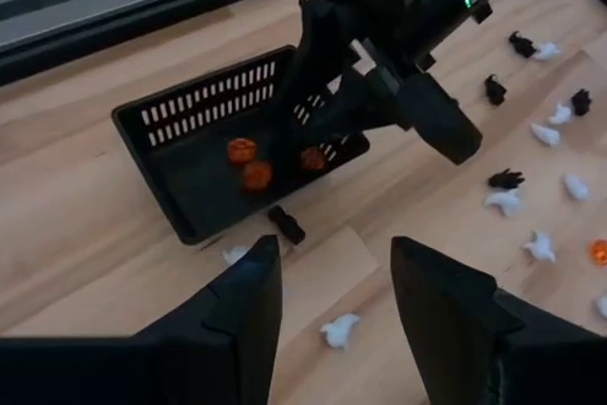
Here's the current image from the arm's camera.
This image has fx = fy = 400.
If you listed the objects in the order a Hebrew reader scans a line, which comes first, the white ghost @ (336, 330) or the orange rounded decoration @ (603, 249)?
The orange rounded decoration
If the arm on the image's left takes whichever of the two is further left, which does it take, the orange rounded decoration or the white ghost?
The white ghost
